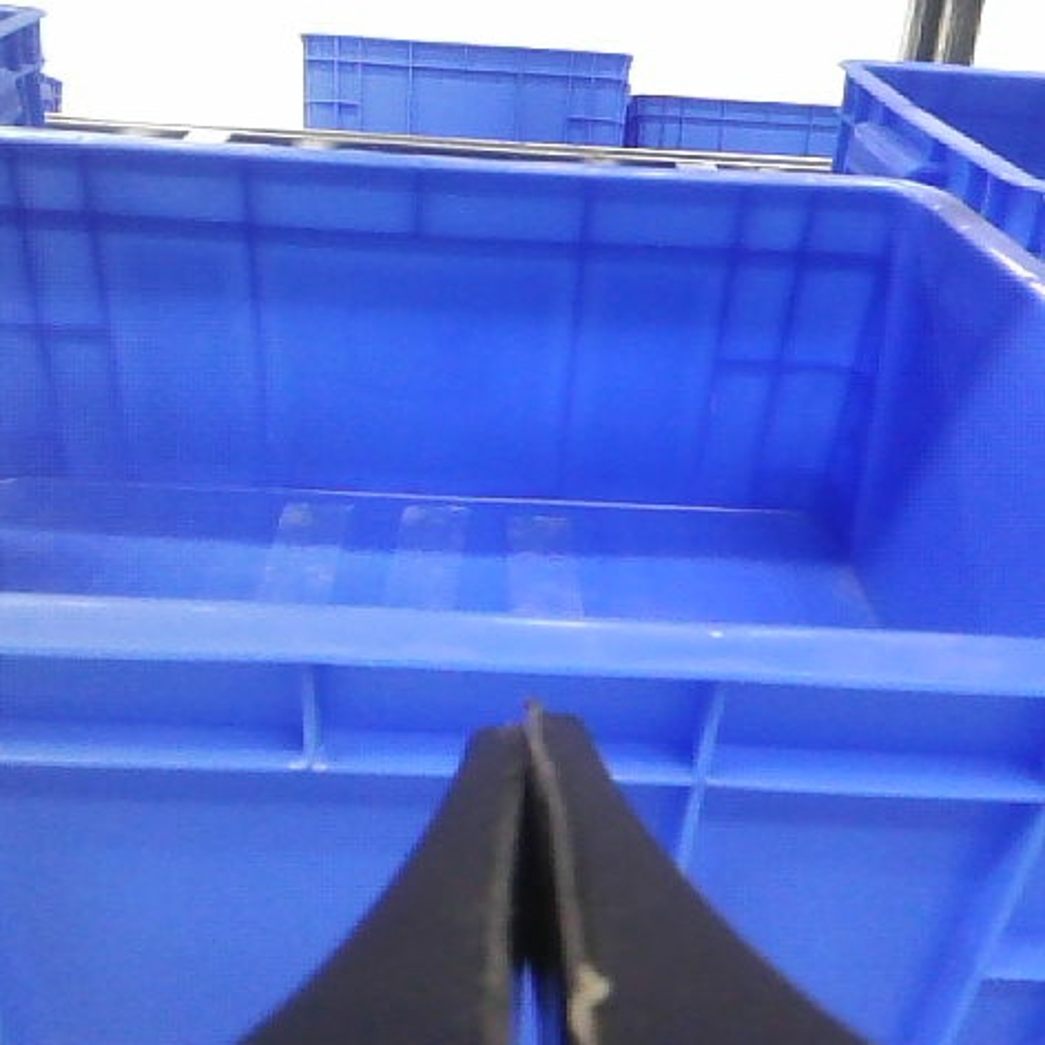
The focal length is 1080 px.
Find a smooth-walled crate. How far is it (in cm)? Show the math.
Pixel: (368, 83)
Edges: (306, 81), (628, 101)
Size in the image = √((628 − 306)² + (101 − 81)²) = 323 px
Physical size ≈ 34.5 cm
Depth = focal length × physical size / size in the image = 1080 × 34.5 / 323 = 115.4 cm
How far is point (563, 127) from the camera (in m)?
1.175
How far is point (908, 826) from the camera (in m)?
0.196
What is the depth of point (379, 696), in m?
0.173
